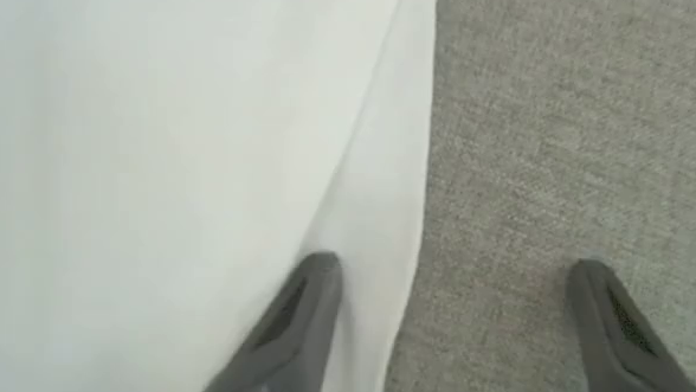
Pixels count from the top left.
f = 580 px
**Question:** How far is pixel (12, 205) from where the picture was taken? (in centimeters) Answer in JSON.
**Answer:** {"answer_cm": 11.0}

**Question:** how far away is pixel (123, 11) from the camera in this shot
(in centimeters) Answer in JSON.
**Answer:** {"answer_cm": 11.5}

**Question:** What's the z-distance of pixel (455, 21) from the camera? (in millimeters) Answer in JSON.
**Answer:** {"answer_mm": 117}

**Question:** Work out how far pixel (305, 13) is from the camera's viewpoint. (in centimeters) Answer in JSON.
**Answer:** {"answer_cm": 11.4}

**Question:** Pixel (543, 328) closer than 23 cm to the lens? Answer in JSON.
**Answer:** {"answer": true}

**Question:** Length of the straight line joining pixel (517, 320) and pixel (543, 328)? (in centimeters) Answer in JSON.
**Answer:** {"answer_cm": 0.5}

